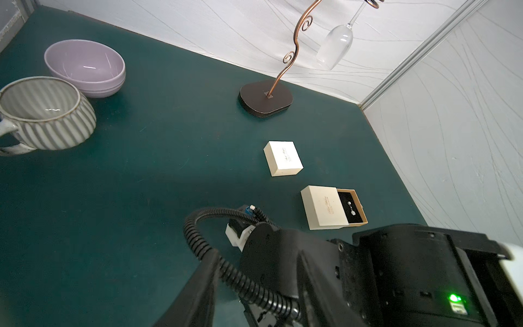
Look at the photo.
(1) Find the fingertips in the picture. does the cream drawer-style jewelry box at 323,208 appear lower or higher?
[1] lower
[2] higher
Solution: 2
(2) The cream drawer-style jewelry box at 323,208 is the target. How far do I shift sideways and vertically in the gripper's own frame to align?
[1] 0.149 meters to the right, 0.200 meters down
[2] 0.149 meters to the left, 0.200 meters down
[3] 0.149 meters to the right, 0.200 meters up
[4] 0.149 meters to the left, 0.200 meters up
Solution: 1
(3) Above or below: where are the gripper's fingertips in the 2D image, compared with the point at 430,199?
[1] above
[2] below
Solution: 2
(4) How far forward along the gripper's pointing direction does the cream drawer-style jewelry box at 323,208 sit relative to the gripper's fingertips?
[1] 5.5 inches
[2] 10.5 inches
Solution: 2
